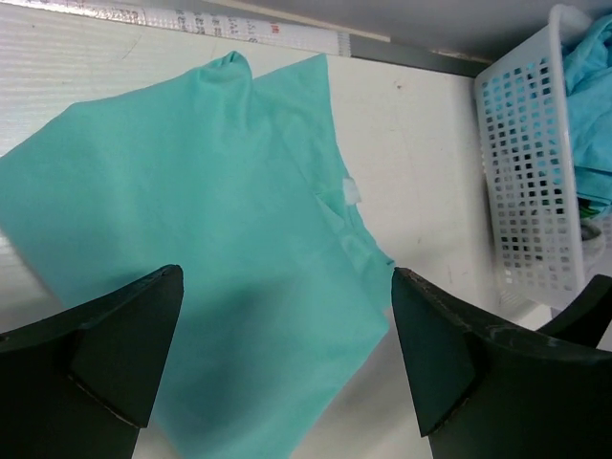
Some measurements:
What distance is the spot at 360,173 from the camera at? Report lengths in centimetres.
33.4 centimetres.

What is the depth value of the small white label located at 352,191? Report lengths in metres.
0.326 metres.

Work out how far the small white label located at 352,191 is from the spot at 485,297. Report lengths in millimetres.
258 millimetres.

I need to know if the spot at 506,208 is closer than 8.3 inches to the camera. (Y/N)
N.

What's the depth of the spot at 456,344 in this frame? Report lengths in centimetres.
8.7 centimetres.

